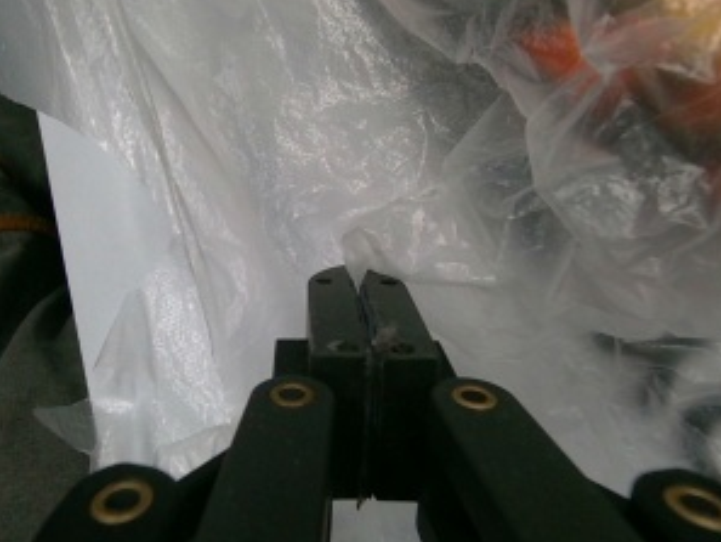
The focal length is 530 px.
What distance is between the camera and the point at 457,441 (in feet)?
0.214

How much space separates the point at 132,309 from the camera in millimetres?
151

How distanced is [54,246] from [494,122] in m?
0.239

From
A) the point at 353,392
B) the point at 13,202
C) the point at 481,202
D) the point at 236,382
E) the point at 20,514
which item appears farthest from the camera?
the point at 13,202

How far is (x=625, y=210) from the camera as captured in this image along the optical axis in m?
0.154

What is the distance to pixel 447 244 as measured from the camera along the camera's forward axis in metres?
0.153

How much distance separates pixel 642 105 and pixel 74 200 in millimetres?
176

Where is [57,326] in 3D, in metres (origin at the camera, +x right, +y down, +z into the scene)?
(-0.159, 0.029, 0.260)

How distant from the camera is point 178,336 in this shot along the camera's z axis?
5.70 inches

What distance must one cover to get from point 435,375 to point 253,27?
131mm

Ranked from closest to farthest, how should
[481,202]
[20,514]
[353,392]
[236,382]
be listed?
[353,392], [236,382], [481,202], [20,514]

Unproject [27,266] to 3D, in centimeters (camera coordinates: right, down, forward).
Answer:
(-17.7, -0.3, 26.1)

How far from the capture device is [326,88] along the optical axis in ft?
0.533

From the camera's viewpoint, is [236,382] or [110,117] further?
[110,117]

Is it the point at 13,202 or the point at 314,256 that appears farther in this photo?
the point at 13,202

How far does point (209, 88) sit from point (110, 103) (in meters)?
0.033

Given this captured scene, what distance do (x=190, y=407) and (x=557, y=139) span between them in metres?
0.129

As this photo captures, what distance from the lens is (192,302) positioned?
14.8cm

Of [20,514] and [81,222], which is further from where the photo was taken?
[20,514]

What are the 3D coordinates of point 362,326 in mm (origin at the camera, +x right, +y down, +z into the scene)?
(0, 10, 92)

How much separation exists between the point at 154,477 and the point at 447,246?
0.361ft

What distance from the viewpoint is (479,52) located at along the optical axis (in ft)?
0.550

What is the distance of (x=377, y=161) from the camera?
0.158 meters
